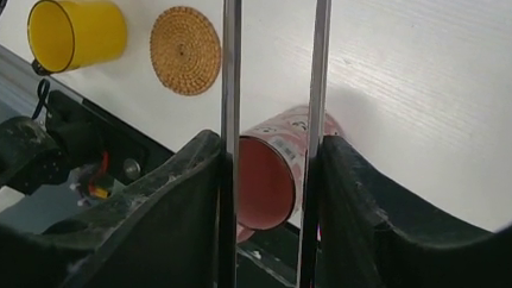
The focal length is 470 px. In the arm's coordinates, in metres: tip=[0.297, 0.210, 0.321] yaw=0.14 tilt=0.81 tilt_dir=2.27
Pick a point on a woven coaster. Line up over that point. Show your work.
Woven coaster: pixel (184, 44)
Where the gripper would land: (444, 39)
Gap right in the image ≈ -0.294 m
Gap up in the image ≈ -0.025 m
Image right, in the arm's axes = (cos(yaw), sin(yaw)) = (cos(0.14), sin(0.14)) = (0.990, 0.140)
Image up, in the arm's axes = (-sin(yaw), cos(yaw)) = (-0.140, 0.990)
Move = gap right × image right + gap up × image up = -0.294 × (0.990, 0.140) + (-0.025) × (-0.140, 0.990) = (-0.288, -0.066) m
Goal = tip + move = (0.297, 0.210) + (-0.288, -0.066) = (0.009, 0.144) m
Distance to move = √((-0.288)² + (-0.066)²) = 0.295 m
Lined up before the move (within 0.02 m)? 0.295 ≥ 0.02, so no
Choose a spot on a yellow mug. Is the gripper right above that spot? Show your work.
Yellow mug: pixel (74, 35)
Where the gripper would land: (444, 39)
Gap right in the image ≈ -0.386 m
Gap up in the image ≈ -0.011 m
Image right, in the arm's axes = (cos(yaw), sin(yaw)) = (cos(0.14), sin(0.14)) = (0.990, 0.140)
Image up, in the arm's axes = (-sin(yaw), cos(yaw)) = (-0.140, 0.990)
Move = gap right × image right + gap up × image up = -0.386 × (0.990, 0.140) + (-0.011) × (-0.140, 0.990) = (-0.381, -0.065) m
Goal = tip + move = (0.297, 0.210) + (-0.381, -0.065) = (-0.084, 0.145) m
Distance to move = √((-0.381)² + (-0.065)²) = 0.387 m
Lined up (within 0.02 m)? 0.387 ≥ 0.02, so no
